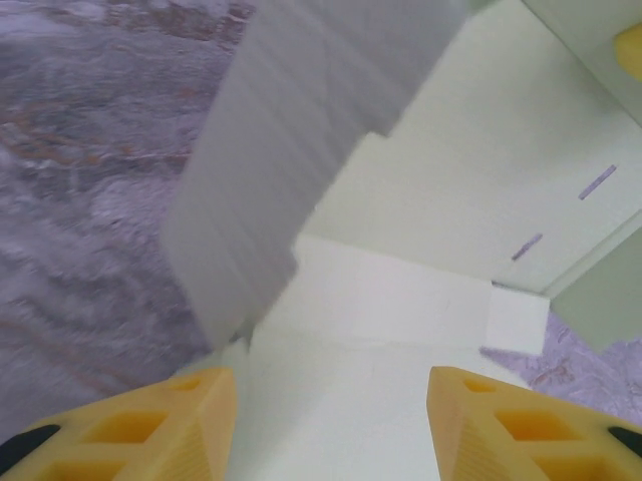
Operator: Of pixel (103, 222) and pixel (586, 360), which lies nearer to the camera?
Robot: pixel (103, 222)
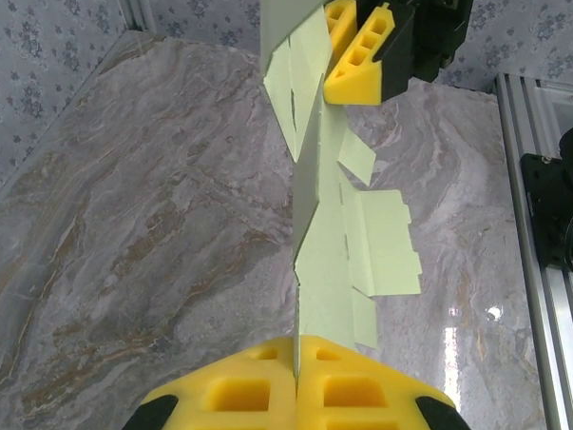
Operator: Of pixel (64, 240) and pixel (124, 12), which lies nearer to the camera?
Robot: pixel (64, 240)
